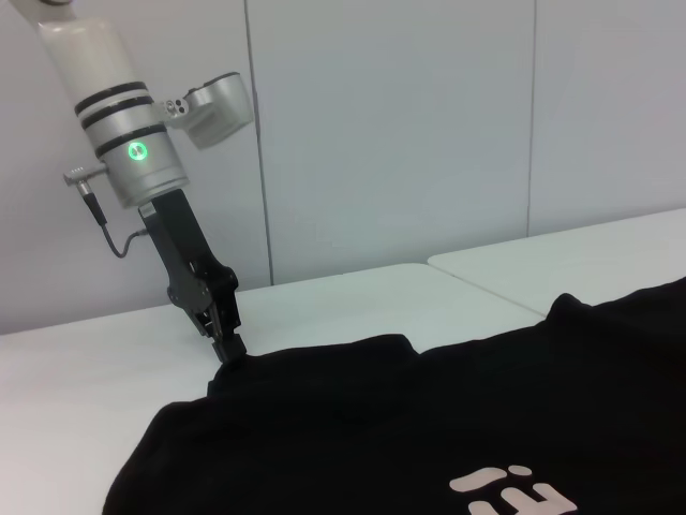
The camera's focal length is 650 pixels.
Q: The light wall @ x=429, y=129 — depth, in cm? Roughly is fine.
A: about 86 cm
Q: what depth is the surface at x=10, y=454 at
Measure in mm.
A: about 455 mm
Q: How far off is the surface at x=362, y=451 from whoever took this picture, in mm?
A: about 422 mm
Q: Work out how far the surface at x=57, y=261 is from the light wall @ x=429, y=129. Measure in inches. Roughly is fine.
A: about 19 in
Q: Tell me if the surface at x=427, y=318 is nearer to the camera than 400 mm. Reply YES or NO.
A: NO
